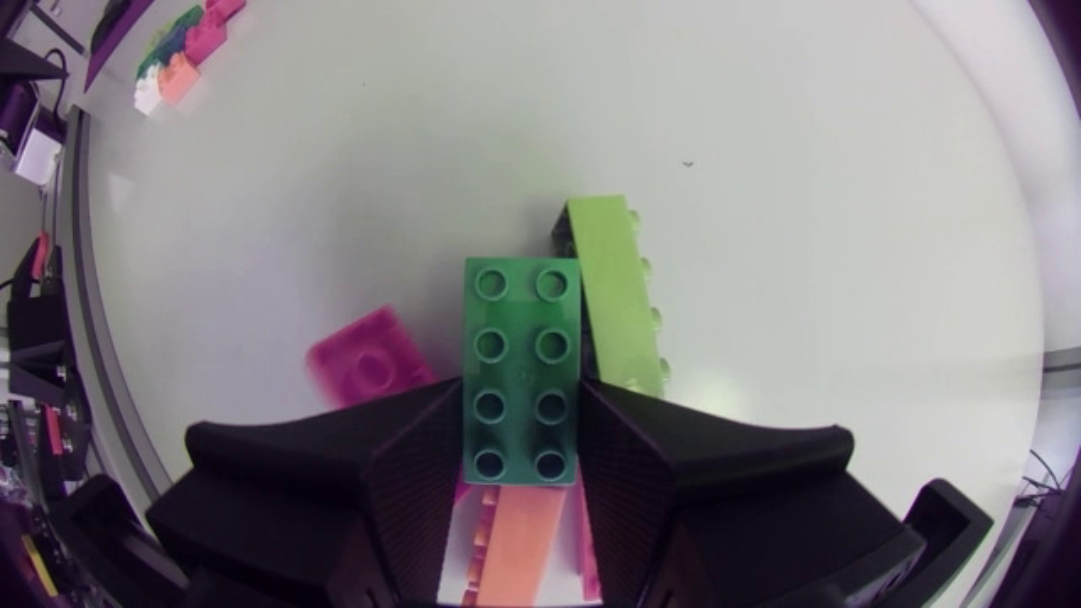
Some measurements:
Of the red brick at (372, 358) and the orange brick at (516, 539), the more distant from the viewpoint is the red brick.
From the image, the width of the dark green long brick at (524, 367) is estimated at 32 millimetres.
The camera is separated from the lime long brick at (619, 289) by 107 millimetres.
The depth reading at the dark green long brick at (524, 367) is 101 millimetres.
